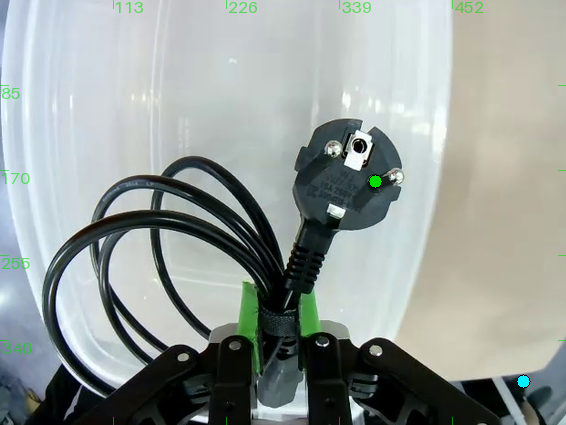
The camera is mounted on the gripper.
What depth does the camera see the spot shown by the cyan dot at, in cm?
141.8
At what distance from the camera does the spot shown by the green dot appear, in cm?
10.8
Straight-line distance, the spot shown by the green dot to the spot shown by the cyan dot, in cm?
218.7
